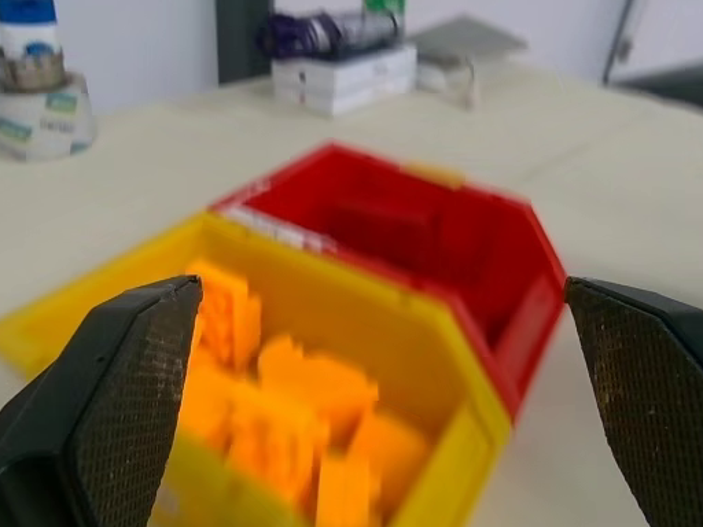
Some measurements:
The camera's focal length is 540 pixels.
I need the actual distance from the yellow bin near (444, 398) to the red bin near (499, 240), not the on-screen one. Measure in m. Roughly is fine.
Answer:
The 3D distance between the yellow bin near (444, 398) and the red bin near (499, 240) comes to 0.12 metres.
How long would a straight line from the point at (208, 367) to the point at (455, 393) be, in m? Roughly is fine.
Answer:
As the crow flies, the point at (208, 367) to the point at (455, 393) is 0.11 metres.
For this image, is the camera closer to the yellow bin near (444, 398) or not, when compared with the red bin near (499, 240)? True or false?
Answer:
True
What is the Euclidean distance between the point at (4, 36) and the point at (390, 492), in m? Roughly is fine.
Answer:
The segment joining the point at (4, 36) and the point at (390, 492) has a length of 0.48 metres.
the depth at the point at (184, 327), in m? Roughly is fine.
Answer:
The camera is separated from the point at (184, 327) by 0.09 metres.
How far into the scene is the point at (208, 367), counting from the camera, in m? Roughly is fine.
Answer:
The image puts the point at (208, 367) at a depth of 0.24 metres.
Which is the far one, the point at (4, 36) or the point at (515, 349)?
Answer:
Of the two, the point at (4, 36) and the point at (515, 349), the farther is the point at (4, 36).
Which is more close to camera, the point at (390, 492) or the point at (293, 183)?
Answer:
Of the point at (293, 183) and the point at (390, 492), the one nearer the lens is the point at (390, 492).
